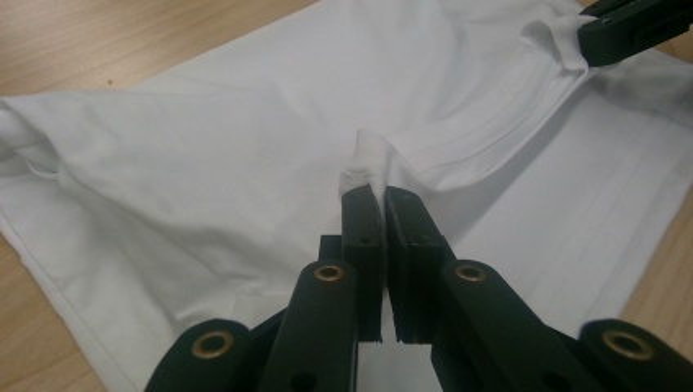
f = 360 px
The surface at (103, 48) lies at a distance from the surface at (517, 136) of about 0.220 meters.
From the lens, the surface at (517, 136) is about 0.159 meters away.
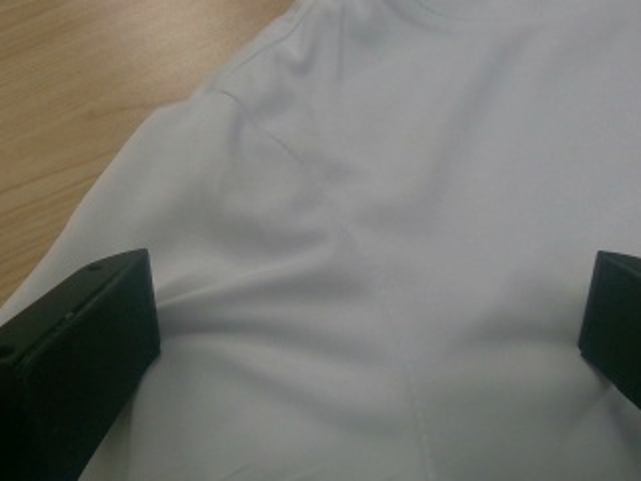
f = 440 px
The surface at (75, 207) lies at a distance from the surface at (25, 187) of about 0.016 meters.
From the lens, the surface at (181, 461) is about 0.086 meters away.
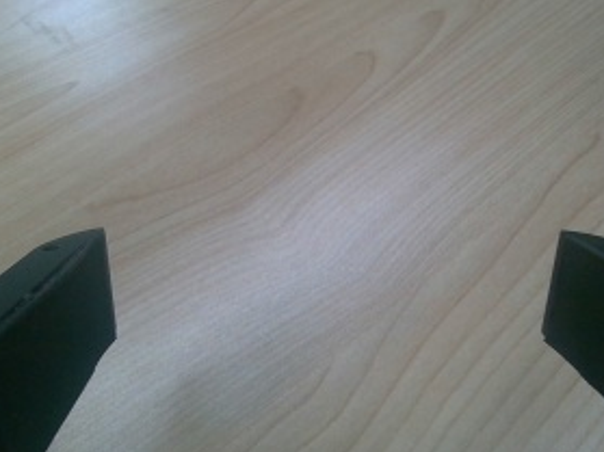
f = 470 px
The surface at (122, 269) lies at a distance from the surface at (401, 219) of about 0.102 meters.
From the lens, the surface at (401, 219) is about 0.178 meters away.
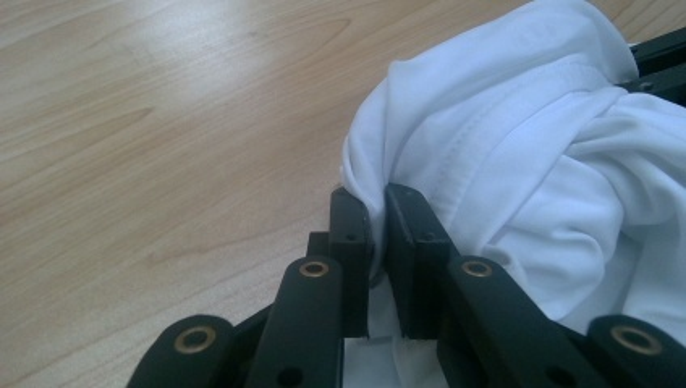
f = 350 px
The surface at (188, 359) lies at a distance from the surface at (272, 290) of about 0.055 meters.
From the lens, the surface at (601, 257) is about 0.091 meters away.
